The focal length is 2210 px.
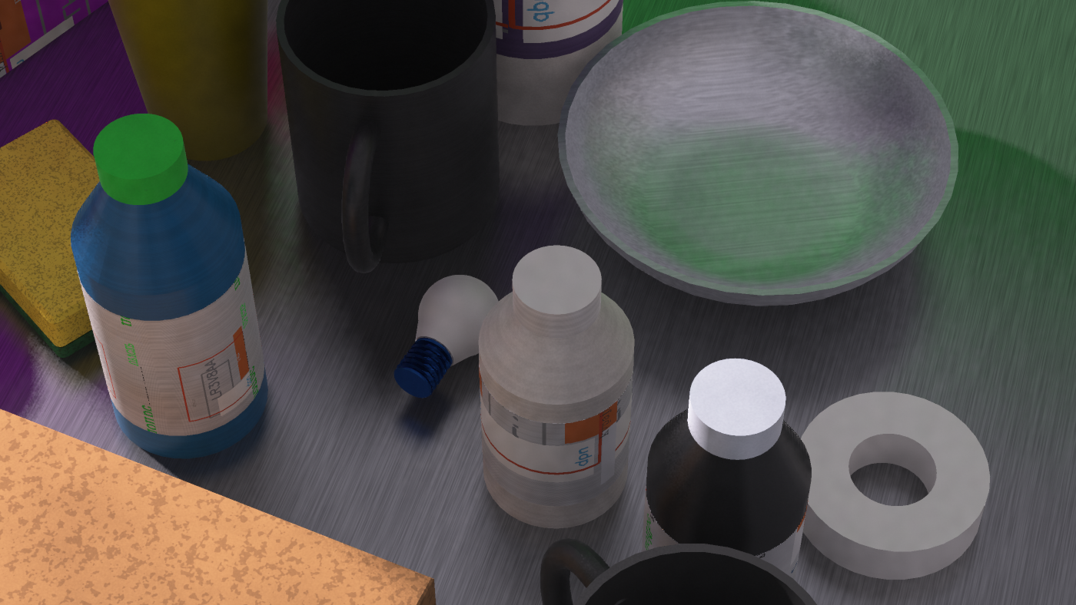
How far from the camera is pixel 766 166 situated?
0.919 metres

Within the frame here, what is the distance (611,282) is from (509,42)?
0.108m

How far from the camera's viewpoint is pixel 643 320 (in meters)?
0.873

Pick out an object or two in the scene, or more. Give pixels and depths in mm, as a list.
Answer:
- bulb [444,332]: 837 mm

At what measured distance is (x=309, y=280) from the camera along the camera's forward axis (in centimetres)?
88.6

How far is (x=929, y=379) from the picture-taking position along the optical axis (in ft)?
2.804

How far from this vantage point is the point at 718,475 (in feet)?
2.285

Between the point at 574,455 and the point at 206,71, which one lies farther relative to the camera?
the point at 206,71

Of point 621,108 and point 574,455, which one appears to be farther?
point 621,108

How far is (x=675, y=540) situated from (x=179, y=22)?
29.3 centimetres

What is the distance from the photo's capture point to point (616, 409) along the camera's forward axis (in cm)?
77.0

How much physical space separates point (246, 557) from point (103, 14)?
0.331 m

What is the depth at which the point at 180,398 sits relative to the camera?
2.633 ft

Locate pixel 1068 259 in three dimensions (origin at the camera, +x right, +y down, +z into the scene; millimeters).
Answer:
(214, -17, 892)

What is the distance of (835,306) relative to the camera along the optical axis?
2.878 ft

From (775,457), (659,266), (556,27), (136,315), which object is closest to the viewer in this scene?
(775,457)

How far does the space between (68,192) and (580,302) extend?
0.833 feet

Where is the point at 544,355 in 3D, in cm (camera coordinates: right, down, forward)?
(0.2, 1.8, 74.7)
